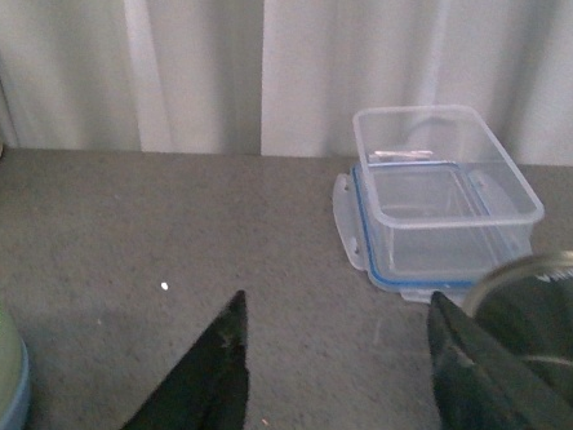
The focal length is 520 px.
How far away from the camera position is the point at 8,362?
27.9 centimetres

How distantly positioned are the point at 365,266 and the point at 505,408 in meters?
0.375

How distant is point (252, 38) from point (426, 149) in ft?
0.765

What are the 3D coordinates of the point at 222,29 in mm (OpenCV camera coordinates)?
(-69, -202, 547)

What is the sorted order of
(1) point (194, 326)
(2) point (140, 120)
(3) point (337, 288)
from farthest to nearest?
1. (2) point (140, 120)
2. (3) point (337, 288)
3. (1) point (194, 326)

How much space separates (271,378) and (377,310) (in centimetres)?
10.4

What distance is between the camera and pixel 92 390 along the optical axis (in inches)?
14.01

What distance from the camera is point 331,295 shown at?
42.8 cm

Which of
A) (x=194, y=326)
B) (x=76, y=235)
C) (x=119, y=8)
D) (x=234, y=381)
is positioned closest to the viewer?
(x=234, y=381)

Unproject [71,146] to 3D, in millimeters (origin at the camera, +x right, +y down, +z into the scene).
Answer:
(-272, -87, 644)

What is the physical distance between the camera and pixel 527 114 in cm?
57.1

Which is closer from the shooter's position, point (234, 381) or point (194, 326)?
point (234, 381)

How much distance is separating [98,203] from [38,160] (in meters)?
0.143

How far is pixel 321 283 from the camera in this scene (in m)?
0.439

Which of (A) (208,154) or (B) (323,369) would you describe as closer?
(B) (323,369)

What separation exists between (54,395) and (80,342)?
46 mm

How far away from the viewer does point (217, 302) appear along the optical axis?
423mm

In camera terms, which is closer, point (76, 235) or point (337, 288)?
point (337, 288)

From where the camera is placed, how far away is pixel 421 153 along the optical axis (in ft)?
1.938

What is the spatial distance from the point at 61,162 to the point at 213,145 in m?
0.187

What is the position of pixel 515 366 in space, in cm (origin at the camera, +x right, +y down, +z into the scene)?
(3.4, 2.2, 7.7)

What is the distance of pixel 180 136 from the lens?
615 mm

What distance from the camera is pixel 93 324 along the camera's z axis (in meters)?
0.405
